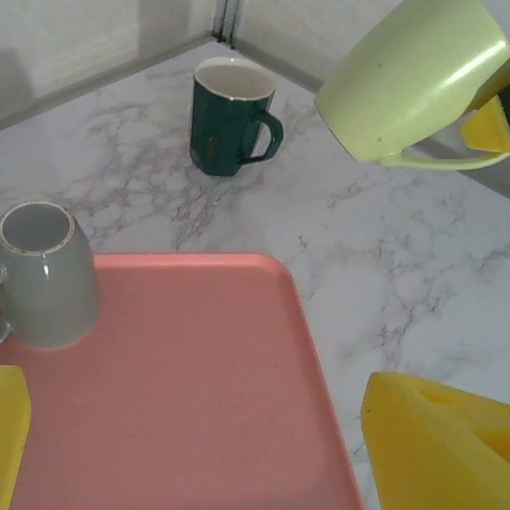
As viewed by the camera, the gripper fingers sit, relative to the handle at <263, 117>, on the left.
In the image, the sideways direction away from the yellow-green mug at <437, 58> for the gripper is left.
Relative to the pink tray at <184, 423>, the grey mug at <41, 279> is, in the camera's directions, 9.7 cm left, 11.0 cm up and 3.2 cm back.
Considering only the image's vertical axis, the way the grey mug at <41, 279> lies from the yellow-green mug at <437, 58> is down.
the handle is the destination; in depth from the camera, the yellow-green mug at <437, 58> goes farther
